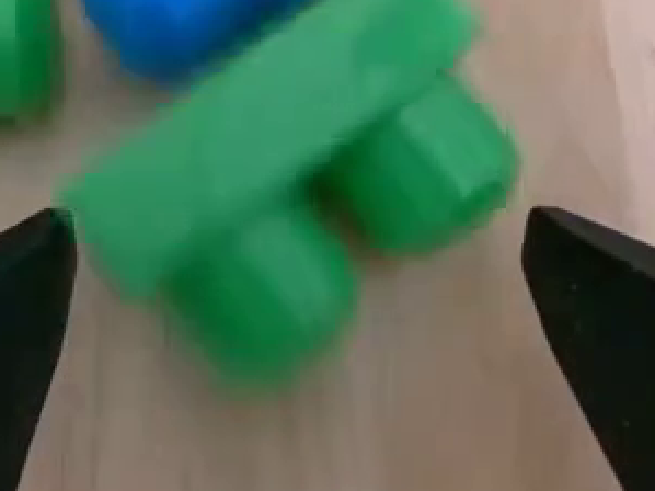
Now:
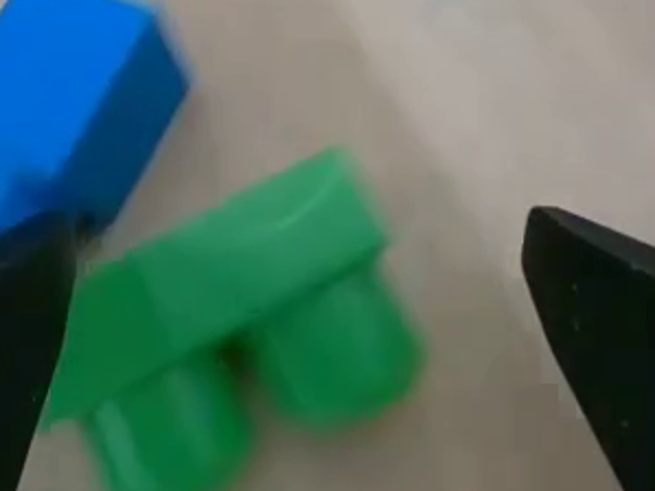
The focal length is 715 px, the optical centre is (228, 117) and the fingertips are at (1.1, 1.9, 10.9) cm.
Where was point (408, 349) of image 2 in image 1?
[507, 150]
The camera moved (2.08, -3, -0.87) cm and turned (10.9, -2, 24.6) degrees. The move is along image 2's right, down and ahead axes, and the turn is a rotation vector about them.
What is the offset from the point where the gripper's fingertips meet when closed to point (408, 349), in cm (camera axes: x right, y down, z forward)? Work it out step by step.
Match in image 1: (507, 150)
Lens distortion: small
Without the rotation = (507, 150) rotated by (-10.9, 2, -24.6) degrees = (556, 157)
Shift in y = 157 - 349 = -192 px
Pixels from centre = 157 - 117 = 40 px
Depth = (focal length · move down - pixels from centre · move ahead) / shift = (715 · (-3) - 40 · (-0.87)) / (-192) = (-2145 - (-34.8)) / (-192) = -2110.2 / (-192) = 11.0 cm
Right of the camera = (x - centre x) · depth / focal length = (408 - 228) · 11.0 / 715 = 2.8 cm
Down from the camera = (y - centre y) · depth / focal length = (349 - 117) · 11.0 / 715 = 3.6 cm
Offset = (right, down, depth) - fingertips = (2.8, 3.6, 11.0) - (1.1, 1.9, 10.9) = (1.7, 1.7, 0.1) cm
Between the fingers? maybe
